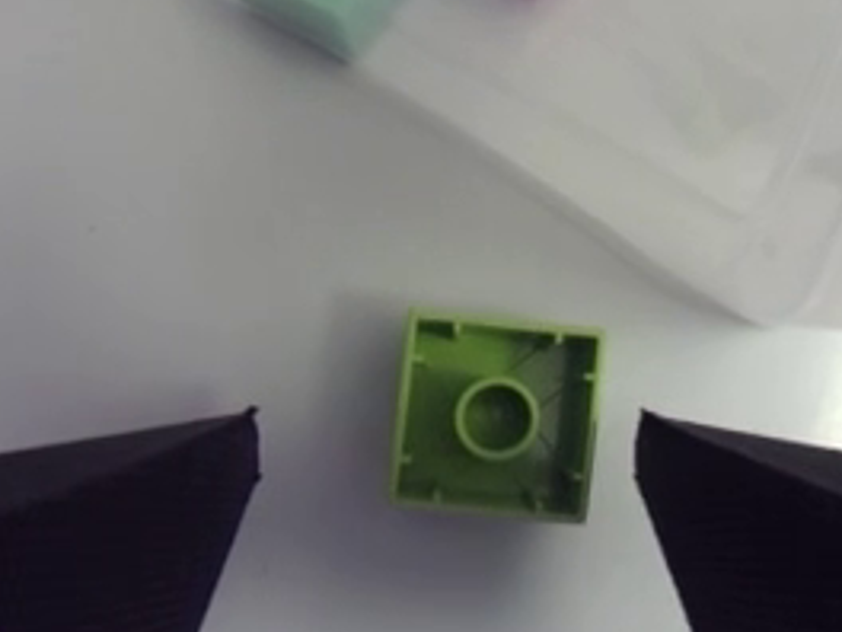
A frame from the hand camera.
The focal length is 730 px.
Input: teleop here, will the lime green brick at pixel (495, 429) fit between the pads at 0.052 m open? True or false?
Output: true
